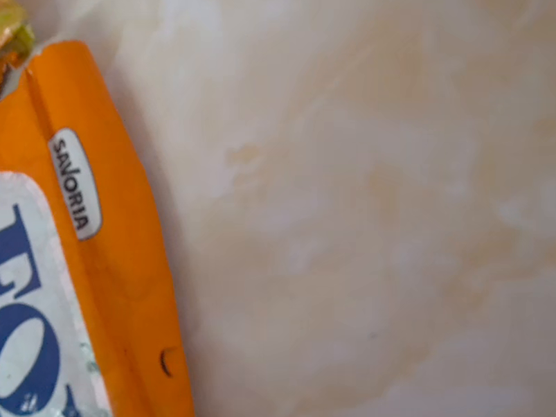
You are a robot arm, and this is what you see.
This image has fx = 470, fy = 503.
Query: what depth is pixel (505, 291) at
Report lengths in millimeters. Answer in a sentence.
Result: The z-distance from the camera to pixel (505, 291) is 89 millimetres.
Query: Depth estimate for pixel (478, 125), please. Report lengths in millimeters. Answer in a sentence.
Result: The z-distance from the camera to pixel (478, 125) is 93 millimetres.
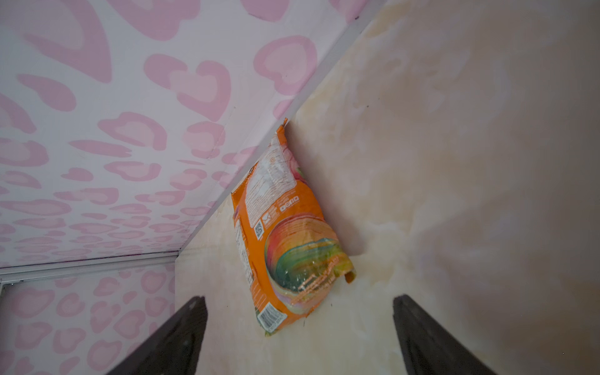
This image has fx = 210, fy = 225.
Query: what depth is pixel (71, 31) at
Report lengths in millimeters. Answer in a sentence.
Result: The z-distance from the camera to pixel (71, 31) is 147 millimetres.
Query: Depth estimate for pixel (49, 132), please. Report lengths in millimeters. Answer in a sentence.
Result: The z-distance from the camera to pixel (49, 132) is 218 millimetres.
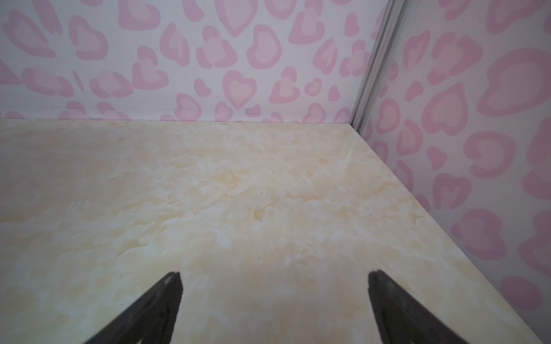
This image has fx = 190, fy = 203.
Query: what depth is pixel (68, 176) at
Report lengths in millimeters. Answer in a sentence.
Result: The z-distance from the camera to pixel (68, 176) is 265 millimetres.
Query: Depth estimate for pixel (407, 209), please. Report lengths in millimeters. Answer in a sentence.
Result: The z-distance from the camera to pixel (407, 209) is 276 millimetres.
